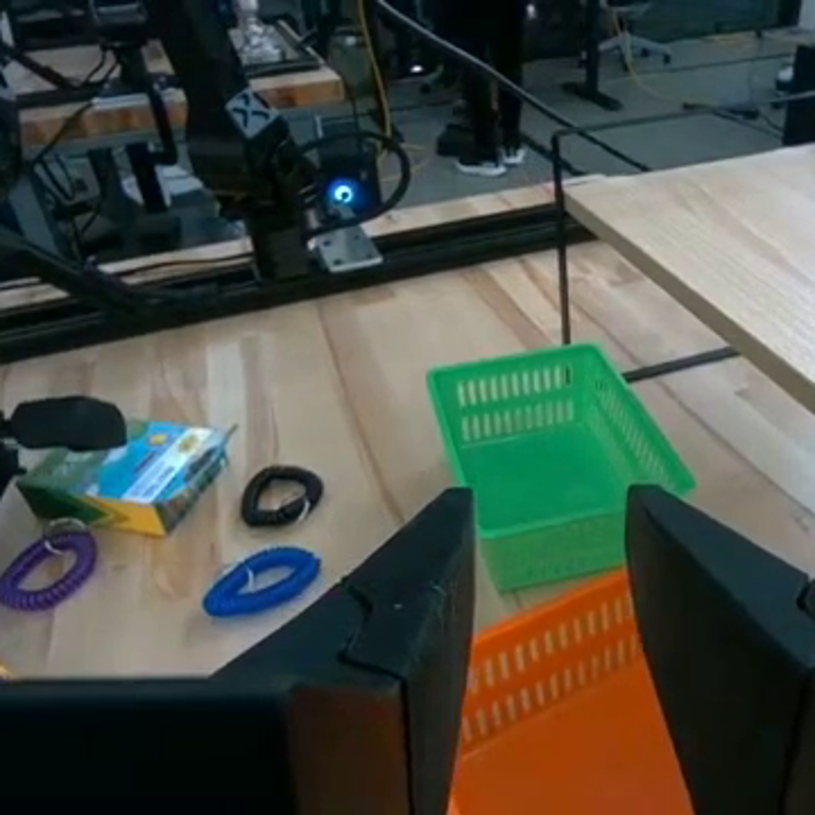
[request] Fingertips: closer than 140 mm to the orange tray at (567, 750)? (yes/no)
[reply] no
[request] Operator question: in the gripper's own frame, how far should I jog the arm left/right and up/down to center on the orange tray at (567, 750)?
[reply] The gripper should go 0.020 m right and 0.187 m down.
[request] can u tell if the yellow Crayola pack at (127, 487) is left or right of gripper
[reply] My answer: left.
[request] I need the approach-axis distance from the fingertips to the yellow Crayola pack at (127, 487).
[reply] Roughly 0.288 m ahead of the tips.
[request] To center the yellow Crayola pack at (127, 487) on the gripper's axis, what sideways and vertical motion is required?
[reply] Move 0.225 m left and 0.140 m down.
